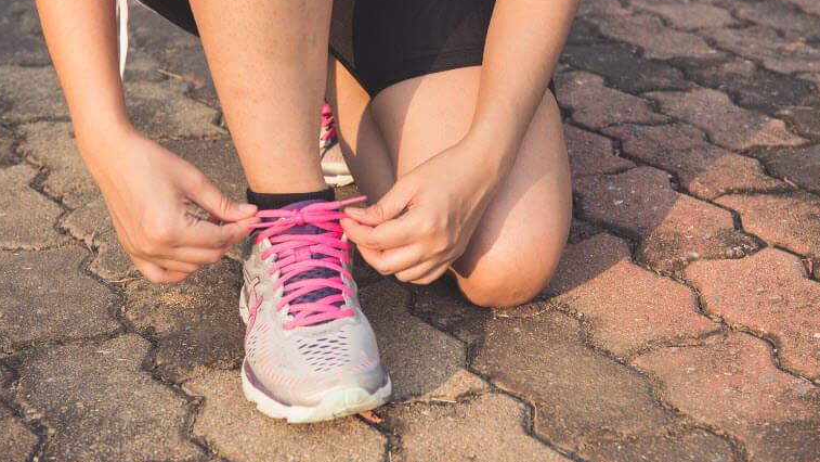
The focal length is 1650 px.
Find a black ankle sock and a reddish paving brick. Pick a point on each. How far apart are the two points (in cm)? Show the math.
Black ankle sock: at (285, 197), depth ≈ 121.1 cm
Reddish paving brick: at (771, 412), depth ≈ 120.7 cm
Offset in the image plane ≈ 39.0 cm
Depth offset = 121.1 - 120.7 = 0.4 cm
Distance = √(offset in the image plane² + depth offset²) = √(39.0² + 0.4²) = 39.0 cm
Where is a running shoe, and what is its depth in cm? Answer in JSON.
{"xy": [306, 319], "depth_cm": 118.4}
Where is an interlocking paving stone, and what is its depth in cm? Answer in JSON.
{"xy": [295, 456], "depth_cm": 114.1}
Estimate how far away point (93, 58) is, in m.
1.213
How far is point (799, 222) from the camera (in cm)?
148.7
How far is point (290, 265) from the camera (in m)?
1.206
